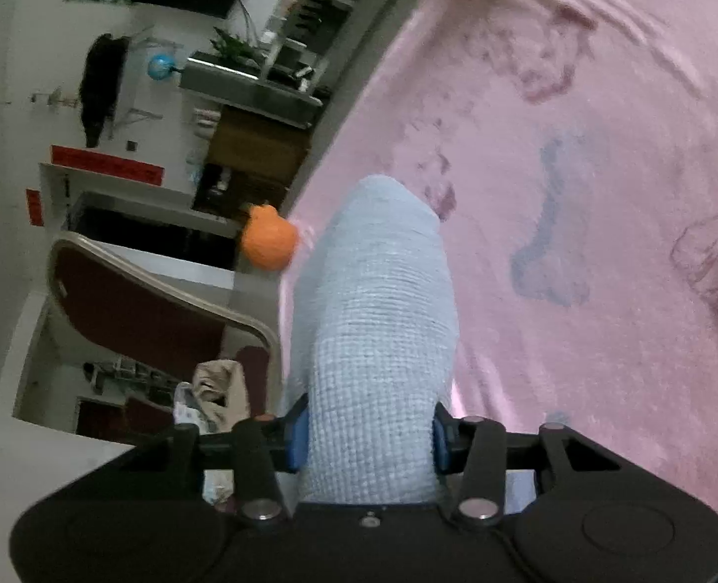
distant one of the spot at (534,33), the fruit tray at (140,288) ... not visible
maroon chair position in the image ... (131,299)
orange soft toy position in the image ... (269,245)
